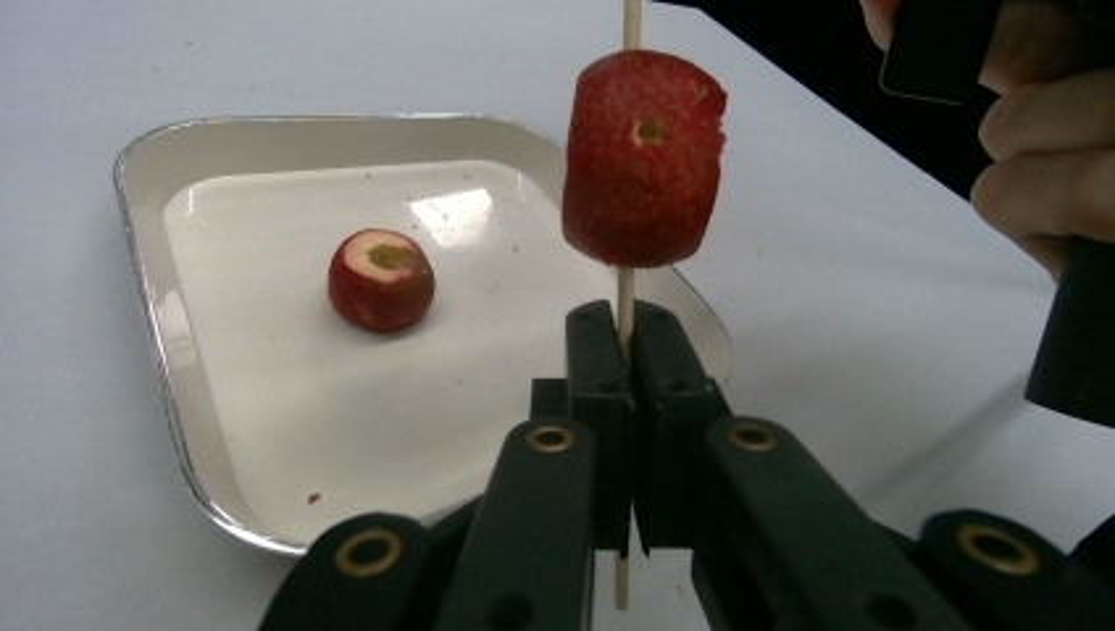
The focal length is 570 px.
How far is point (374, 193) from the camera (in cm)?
20.5
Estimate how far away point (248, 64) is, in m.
0.243
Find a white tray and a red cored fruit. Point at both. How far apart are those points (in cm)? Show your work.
White tray: pixel (337, 421), depth ≈ 14.0 cm
Red cored fruit: pixel (645, 148), depth ≈ 7.2 cm
Difference in the image plane ≈ 8.1 cm
Depth difference = 14.0 - 7.2 = 6.8 cm
Distance = √(difference in the image plane² + depth difference²) = √(8.1² + 6.8²) = 10.6 cm
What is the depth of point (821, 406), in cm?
20.2
